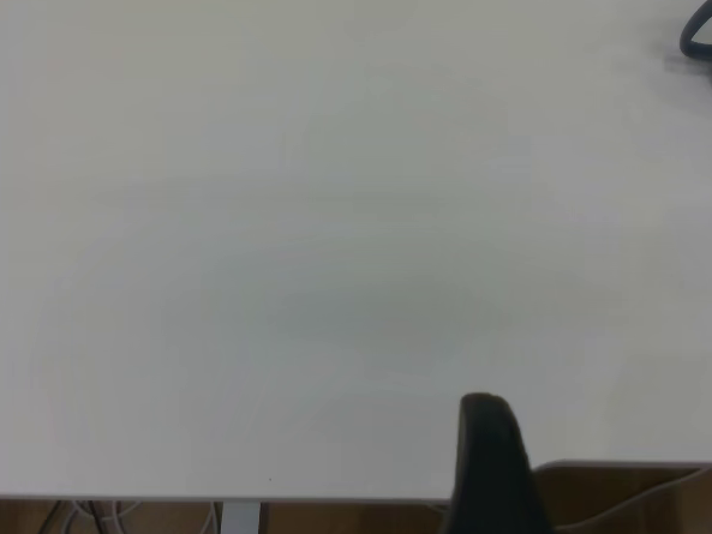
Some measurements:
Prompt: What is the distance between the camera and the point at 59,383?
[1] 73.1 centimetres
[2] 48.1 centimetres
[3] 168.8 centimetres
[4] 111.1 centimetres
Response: 2

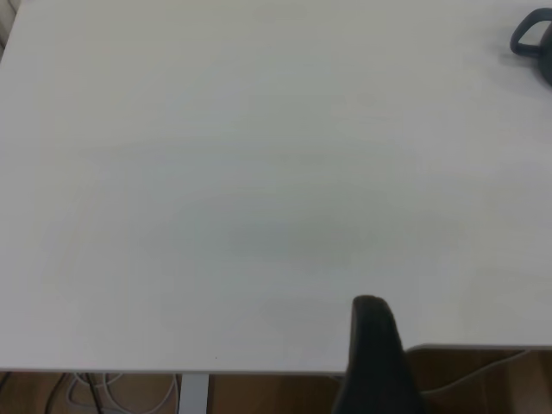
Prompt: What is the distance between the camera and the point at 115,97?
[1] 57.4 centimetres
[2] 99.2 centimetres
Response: 1

